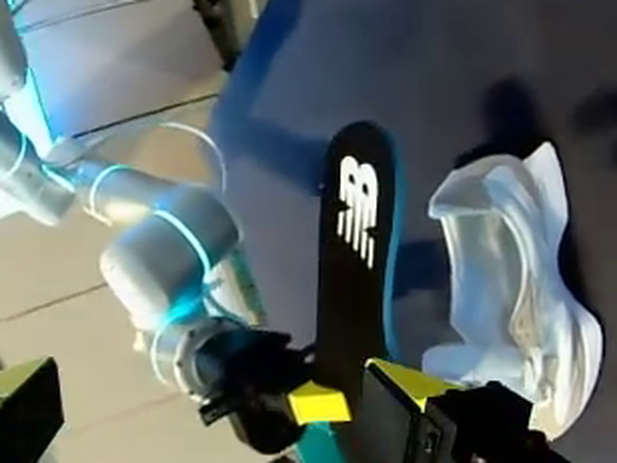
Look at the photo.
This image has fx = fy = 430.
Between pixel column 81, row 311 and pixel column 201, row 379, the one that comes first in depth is pixel column 201, row 379.
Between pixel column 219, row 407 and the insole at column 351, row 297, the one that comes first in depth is the insole at column 351, row 297.
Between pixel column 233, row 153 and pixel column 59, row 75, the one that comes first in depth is pixel column 233, row 153.
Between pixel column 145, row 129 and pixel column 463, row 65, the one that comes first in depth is pixel column 463, row 65.
